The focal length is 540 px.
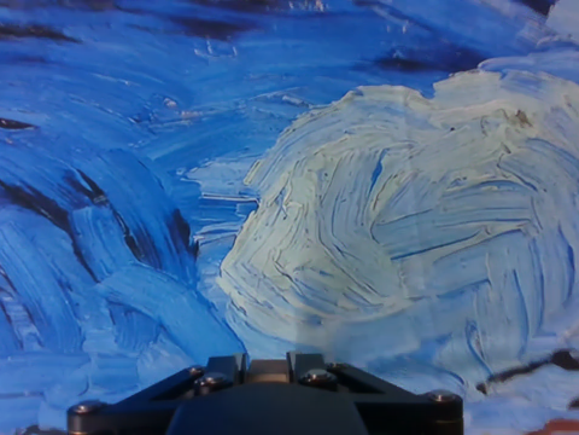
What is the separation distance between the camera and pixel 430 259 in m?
0.31

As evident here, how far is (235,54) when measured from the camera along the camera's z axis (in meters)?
0.30

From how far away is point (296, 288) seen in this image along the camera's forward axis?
311 mm

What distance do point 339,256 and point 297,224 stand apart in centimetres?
3.0

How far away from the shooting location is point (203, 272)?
0.31m

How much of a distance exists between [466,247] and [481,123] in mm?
69

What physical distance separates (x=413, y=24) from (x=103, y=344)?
0.25 meters

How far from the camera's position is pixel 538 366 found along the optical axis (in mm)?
317

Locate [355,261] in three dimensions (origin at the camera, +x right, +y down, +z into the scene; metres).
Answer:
(0.037, 0.025, 0.310)

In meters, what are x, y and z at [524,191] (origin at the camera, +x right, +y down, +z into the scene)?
(0.131, -0.014, 0.308)

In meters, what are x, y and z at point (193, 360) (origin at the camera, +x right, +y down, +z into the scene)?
(-0.055, 0.082, 0.314)

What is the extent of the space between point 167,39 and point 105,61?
0.118 feet

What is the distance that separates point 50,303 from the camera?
309 millimetres

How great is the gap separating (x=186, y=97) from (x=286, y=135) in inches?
2.34

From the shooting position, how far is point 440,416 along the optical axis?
11.9 centimetres

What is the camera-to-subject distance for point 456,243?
310 millimetres

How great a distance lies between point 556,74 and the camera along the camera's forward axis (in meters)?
0.30

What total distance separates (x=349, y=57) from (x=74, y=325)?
21.6 centimetres
